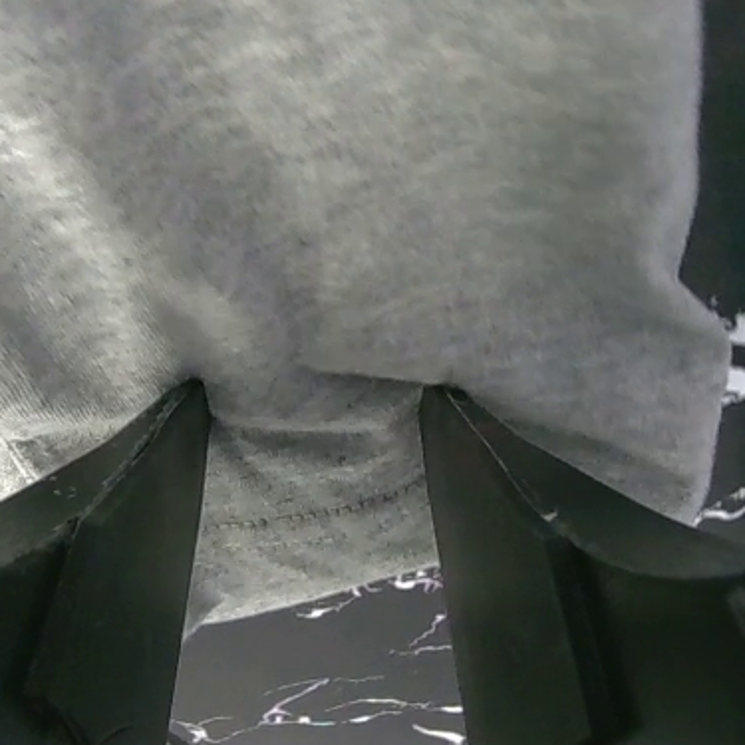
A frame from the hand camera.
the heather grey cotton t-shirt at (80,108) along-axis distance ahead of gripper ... 1 centimetre
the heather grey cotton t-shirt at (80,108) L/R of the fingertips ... left
